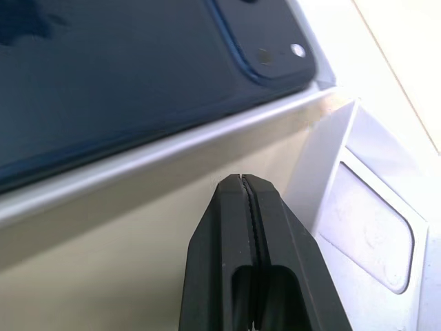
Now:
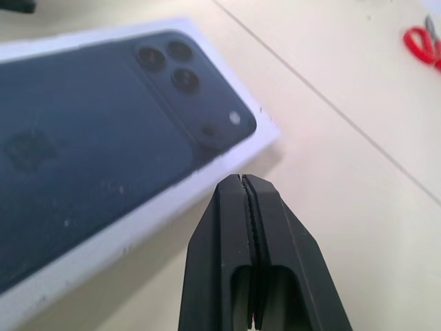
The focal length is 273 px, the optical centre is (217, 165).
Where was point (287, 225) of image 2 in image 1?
on the gripper
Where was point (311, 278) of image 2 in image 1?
on the gripper
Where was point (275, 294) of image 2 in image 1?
on the gripper
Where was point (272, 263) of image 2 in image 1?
on the gripper
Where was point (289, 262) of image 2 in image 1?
on the gripper
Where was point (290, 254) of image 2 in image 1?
on the gripper
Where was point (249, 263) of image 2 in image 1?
on the gripper
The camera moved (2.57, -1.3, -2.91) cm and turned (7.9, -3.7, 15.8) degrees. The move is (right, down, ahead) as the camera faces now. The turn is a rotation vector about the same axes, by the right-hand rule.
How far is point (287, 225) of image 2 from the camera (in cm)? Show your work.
Same point in image 1: it moves with the camera, so can't triangulate
Depth by eye ≈ 6.7 cm
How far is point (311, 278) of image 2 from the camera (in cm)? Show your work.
Same point in image 1: it moves with the camera, so can't triangulate
Depth by eye ≈ 5.8 cm
